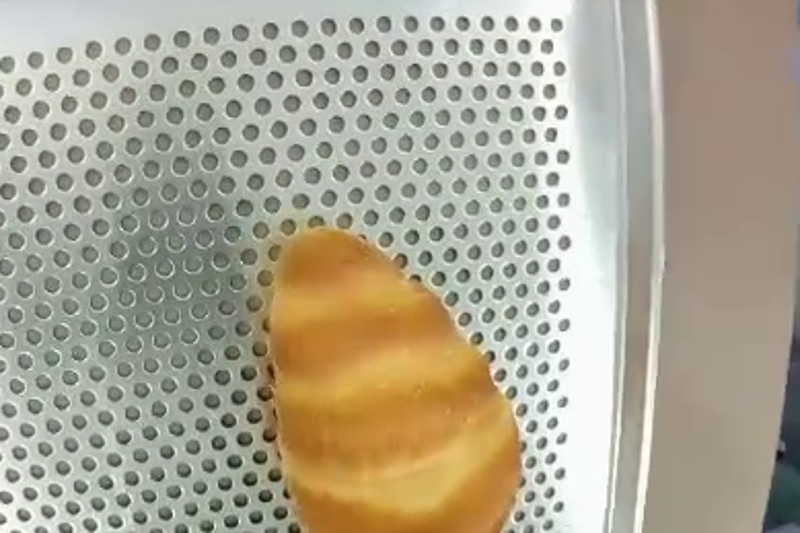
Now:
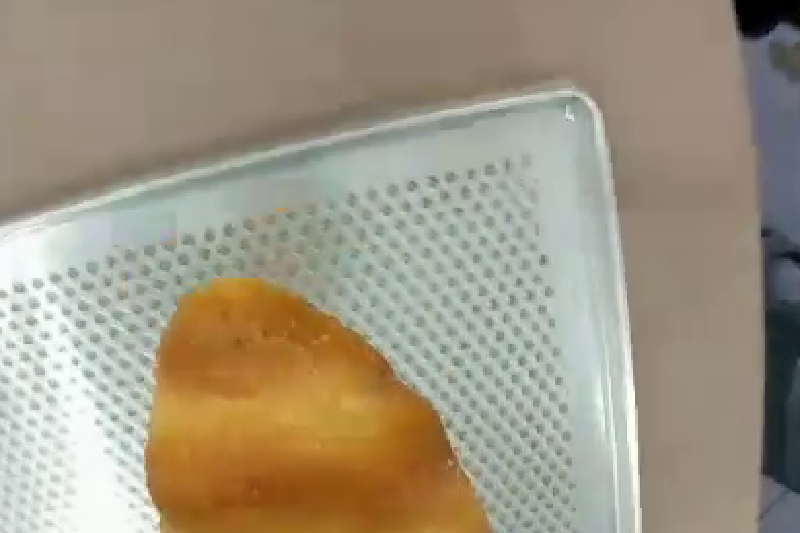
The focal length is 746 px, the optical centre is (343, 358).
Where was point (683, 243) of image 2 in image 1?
[723, 166]
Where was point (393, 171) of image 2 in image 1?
out of view
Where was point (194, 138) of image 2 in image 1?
out of view
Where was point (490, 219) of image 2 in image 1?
[502, 84]
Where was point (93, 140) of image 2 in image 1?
out of view
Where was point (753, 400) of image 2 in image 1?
[778, 382]
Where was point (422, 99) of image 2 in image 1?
out of view
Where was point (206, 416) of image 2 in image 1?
moved
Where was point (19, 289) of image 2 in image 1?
out of view
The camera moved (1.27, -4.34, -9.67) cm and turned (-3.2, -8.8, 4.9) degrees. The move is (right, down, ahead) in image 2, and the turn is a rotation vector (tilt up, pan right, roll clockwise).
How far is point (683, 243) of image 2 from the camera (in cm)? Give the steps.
Match in image 1: (723, 166)
Lens distortion: too large to triangulate
Depth ≈ 30.8 cm
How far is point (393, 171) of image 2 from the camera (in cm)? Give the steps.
Match in image 1: out of view, so can't triangulate
Depth ≈ 28.3 cm
